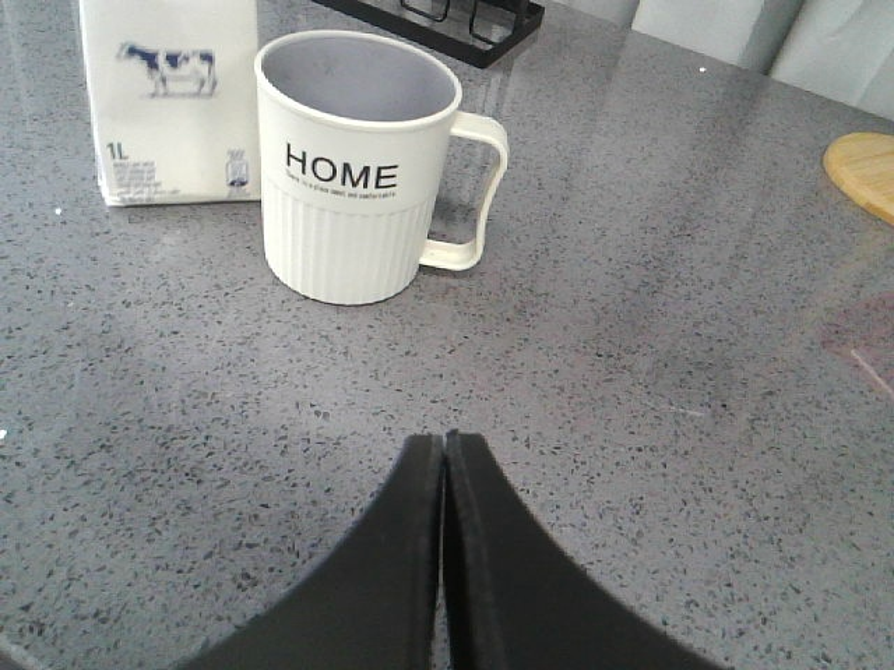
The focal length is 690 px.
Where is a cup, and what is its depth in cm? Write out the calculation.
Position in the image: (345, 237)
Edges: (377, 37), (391, 295)
Size in the image = √((391 − 377)² + (295 − 37)²) = 258 px
True size ≈ 11.5 cm
Distance from the camera = focal length × true size ÷ size in the image = 690 × 11.5 ÷ 258 = 30.8 cm
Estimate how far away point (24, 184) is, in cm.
33.8
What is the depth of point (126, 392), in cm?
26.3
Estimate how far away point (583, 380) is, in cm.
31.3
